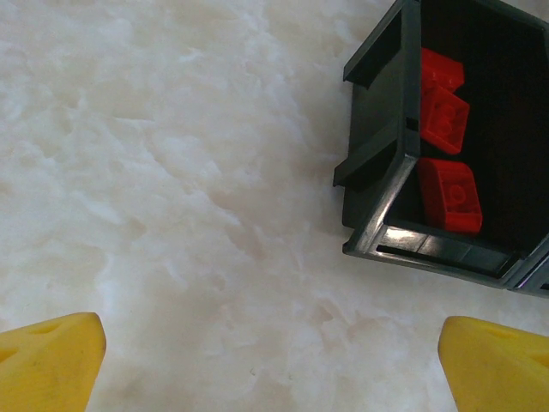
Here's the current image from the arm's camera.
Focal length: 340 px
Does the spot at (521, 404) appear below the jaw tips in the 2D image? yes
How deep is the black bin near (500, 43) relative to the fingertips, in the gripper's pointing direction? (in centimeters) 19.9 cm
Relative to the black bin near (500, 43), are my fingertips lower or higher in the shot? lower
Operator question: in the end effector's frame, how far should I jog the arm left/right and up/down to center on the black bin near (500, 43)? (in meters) 0.164 m right / 0.073 m up
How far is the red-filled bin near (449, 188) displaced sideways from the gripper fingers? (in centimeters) 12.4 cm right
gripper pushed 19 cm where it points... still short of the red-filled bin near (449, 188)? no
